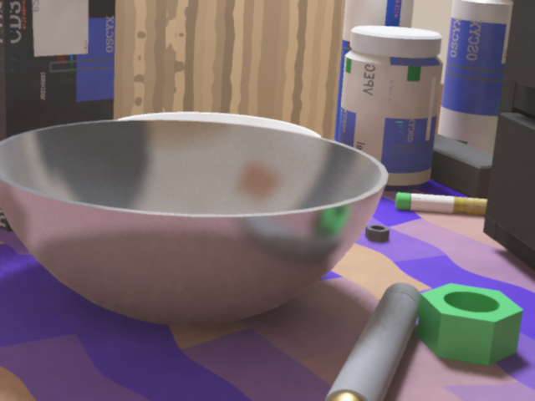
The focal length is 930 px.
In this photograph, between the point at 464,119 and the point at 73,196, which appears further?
the point at 464,119

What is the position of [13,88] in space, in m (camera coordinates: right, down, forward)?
(-0.138, -0.061, 0.508)

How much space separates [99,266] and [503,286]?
0.227 meters

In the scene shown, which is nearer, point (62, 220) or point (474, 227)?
point (62, 220)

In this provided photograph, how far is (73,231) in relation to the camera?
0.364m

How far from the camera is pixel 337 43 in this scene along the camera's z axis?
115.9cm

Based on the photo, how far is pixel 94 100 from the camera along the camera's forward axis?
0.548 meters

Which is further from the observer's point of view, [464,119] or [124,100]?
[124,100]

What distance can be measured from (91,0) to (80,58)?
3.4 cm

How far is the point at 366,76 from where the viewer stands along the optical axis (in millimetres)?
644

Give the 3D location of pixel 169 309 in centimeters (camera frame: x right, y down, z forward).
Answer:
(-4.1, 4.5, 38.8)

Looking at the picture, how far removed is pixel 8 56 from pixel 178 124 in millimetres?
98

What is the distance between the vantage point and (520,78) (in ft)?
1.679

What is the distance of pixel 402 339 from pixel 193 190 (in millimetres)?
177

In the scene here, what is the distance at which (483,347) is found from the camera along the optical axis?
396 mm

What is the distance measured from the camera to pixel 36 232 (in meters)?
0.380

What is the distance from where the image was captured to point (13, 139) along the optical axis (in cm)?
45.5

